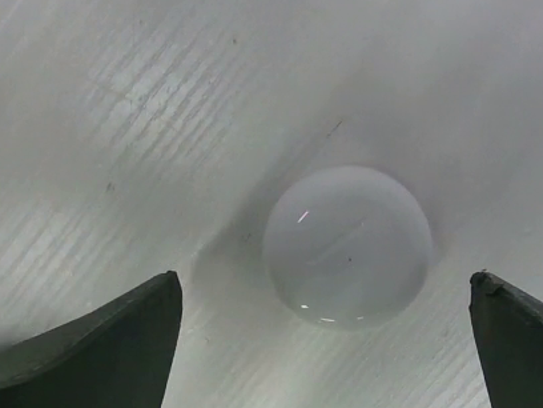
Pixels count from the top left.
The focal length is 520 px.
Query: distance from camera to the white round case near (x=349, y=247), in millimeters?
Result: That's 161 millimeters.
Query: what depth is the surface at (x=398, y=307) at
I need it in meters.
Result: The depth is 0.163 meters.
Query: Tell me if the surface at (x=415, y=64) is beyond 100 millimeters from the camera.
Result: yes
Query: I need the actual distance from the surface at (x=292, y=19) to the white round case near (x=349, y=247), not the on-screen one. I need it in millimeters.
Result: Roughly 70 millimeters in a straight line.
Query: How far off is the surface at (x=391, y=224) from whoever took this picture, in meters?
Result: That's 0.160 meters.
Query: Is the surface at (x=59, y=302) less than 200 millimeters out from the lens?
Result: yes
